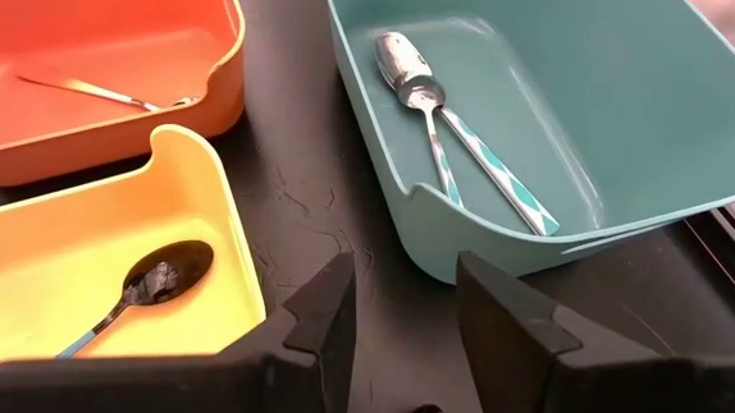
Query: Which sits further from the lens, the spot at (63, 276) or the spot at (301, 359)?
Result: The spot at (63, 276)
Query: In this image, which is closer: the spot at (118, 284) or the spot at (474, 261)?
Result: The spot at (474, 261)
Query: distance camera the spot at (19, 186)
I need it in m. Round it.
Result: 0.27 m
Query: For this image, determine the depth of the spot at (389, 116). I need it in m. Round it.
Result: 0.33 m
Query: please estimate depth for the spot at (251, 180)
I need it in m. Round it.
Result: 0.29 m
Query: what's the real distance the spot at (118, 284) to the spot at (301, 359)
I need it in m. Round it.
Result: 0.23 m
